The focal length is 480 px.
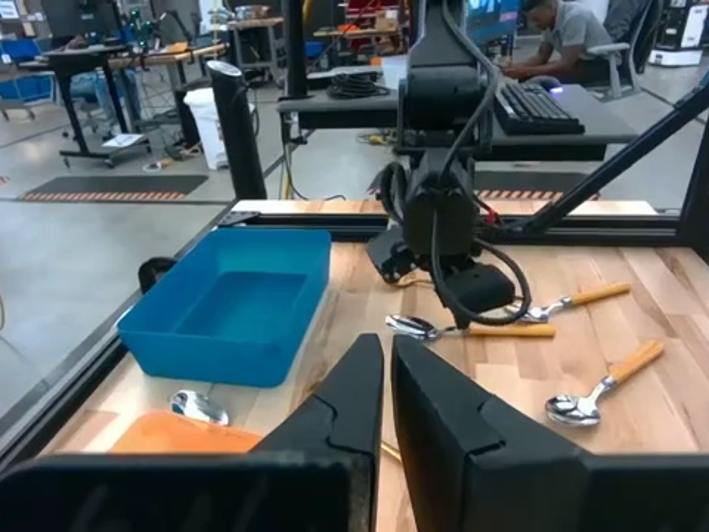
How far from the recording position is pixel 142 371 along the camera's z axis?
53.1 centimetres

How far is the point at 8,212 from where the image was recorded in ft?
11.289

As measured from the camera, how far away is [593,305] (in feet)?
1.940

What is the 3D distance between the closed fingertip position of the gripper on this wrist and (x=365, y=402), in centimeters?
3.8

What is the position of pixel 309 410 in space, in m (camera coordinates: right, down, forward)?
(-0.007, 0.021, 0.069)

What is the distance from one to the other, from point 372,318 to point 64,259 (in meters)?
2.750

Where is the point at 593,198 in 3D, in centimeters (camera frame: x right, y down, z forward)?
(45.4, -12.8, 92.1)

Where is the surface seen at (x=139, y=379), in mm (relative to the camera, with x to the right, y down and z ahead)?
(-239, 125, 522)

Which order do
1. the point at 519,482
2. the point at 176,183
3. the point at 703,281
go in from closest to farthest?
1. the point at 519,482
2. the point at 703,281
3. the point at 176,183

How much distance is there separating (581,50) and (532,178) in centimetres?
112.8

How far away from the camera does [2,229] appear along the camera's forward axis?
3154mm

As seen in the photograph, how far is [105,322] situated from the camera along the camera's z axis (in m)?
2.156

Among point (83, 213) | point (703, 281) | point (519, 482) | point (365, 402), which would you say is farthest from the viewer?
point (83, 213)

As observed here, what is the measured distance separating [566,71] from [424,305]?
131.58 inches

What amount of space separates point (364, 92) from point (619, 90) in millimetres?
3040

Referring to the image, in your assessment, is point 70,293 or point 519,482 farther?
point 70,293

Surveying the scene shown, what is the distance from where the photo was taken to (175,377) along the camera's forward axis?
515 mm

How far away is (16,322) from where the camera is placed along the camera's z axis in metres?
2.204

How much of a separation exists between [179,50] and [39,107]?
2.688m

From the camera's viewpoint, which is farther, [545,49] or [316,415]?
[545,49]

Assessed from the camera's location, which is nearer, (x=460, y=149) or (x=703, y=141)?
(x=460, y=149)

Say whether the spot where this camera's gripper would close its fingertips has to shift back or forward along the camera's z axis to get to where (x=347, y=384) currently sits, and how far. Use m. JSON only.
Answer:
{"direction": "back", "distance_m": 0.032}

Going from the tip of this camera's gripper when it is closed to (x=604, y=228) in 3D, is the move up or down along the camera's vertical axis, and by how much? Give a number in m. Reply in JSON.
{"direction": "up", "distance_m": 0.077}

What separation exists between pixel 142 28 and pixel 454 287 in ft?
16.191

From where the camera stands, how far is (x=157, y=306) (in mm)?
568

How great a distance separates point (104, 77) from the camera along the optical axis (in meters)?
4.152

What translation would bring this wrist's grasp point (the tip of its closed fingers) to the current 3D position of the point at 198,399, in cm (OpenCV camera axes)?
(-15.6, 10.8, 34.2)
